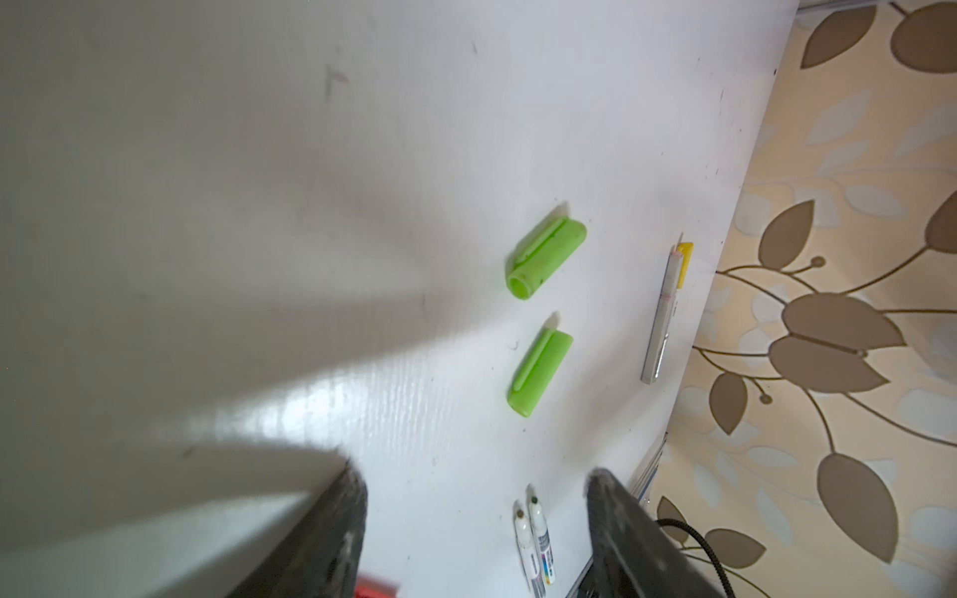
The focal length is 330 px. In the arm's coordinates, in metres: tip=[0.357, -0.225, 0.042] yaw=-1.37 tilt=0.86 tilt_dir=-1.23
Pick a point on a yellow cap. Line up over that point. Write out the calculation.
Yellow cap: pixel (685, 264)
Going straight down, the gripper lands at: (420, 441)
Offset right in the picture ≈ 0.297 m
Offset up in the picture ≈ -0.002 m
Picture right, in the arm's axes = (cos(yaw), sin(yaw)) = (cos(-1.37), sin(-1.37)) = (0.199, -0.980)
Picture up, in the arm's axes = (-sin(yaw), cos(yaw)) = (0.980, 0.199)
Move = offset right × picture right + offset up × picture up = 0.297 × (0.199, -0.980) + (-0.002) × (0.980, 0.199) = (0.057, -0.291) m
Goal = tip + move = (0.357, -0.225) + (0.057, -0.291) = (0.414, -0.516) m
Length of the move = √(0.057² + (-0.291)²) = 0.297 m
Lined up already (within 0.02 m)? 0.297 ≥ 0.02, so no
